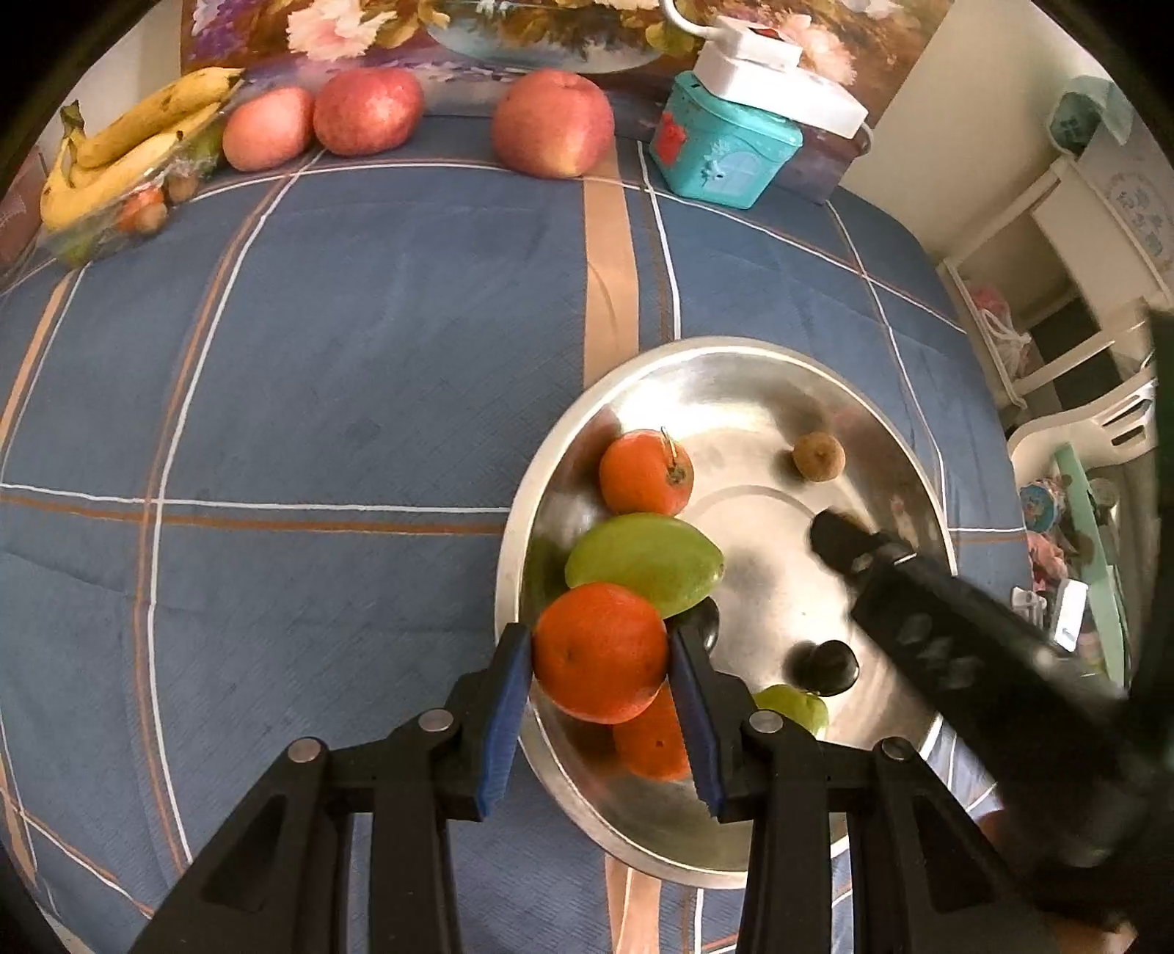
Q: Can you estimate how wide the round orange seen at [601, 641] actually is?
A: 36 mm.
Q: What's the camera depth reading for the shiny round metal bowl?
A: 191 mm.
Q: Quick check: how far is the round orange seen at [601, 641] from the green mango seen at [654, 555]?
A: 38 mm.
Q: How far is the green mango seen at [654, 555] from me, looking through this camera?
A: 137 mm.
